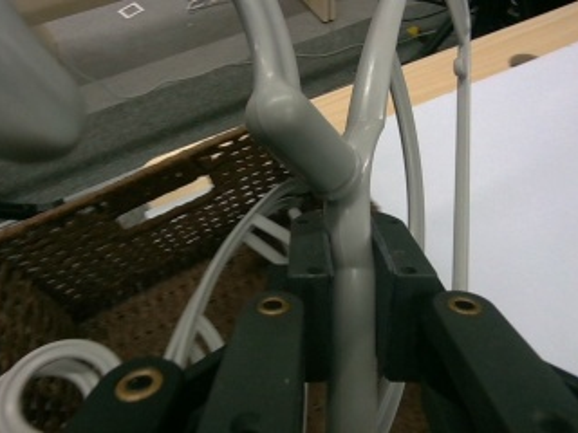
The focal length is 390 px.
**From where this photo was taken, how far away is the basket at 83,262?**
Roughly 334 mm

**Tell me how far into the scene the spot at 98,87 sits, measured from the camera.**
Roughly 1649 mm

**dist the basket at 83,262 to the spot at 20,266?**
Roughly 43 mm

**Please determine how far apart the spot at 235,302 and the spot at 98,87 are.**
Roughly 1610 mm

**For the log: distance between the spot at 443,276 and the spot at 531,170?**
Roughly 167 mm

**how far away is the spot at 20,266 from the camera in this shot**
Roughly 306 mm

**Based on this photo, what's the distance between the spot at 559,38 and the spot at 136,83?**
Roughly 1530 mm

